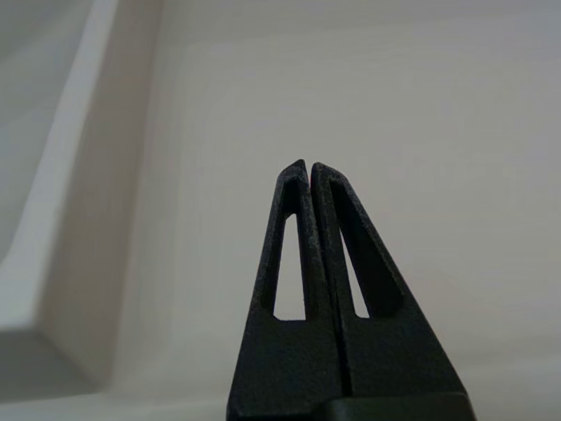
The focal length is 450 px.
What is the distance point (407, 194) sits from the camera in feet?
0.749

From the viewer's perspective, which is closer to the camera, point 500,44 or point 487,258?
point 487,258

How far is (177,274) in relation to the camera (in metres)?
0.216

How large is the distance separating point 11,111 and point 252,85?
0.593 feet

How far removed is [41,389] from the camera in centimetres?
18.5

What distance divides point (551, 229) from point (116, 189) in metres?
0.209

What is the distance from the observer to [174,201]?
240 mm

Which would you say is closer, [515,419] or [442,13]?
[515,419]

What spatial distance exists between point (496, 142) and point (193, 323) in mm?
182

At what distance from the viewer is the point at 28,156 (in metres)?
0.290

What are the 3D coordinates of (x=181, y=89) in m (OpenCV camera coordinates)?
(-0.064, -0.078, 0.288)

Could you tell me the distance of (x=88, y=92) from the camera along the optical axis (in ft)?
0.688

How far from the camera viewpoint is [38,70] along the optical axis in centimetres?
33.7

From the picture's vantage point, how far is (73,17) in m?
0.338

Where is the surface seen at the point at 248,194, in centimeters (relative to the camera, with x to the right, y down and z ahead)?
(-1.7, -0.8, 23.8)

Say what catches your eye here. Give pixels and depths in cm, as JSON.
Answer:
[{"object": "counter", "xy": [460, 154], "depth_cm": 23.9}]

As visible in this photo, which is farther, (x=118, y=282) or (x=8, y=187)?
(x=8, y=187)

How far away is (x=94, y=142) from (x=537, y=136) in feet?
0.743
